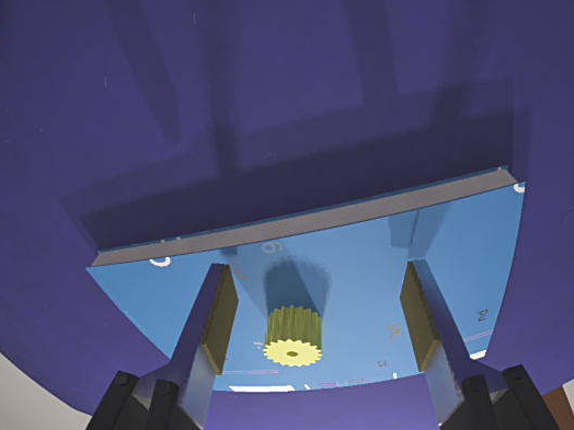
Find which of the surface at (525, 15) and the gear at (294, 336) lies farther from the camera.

gear at (294, 336)

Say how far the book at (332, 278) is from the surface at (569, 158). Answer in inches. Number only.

5.4

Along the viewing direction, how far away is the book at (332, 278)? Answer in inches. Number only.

5.4

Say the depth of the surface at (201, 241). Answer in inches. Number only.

5.8

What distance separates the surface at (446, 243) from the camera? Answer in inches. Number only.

4.8

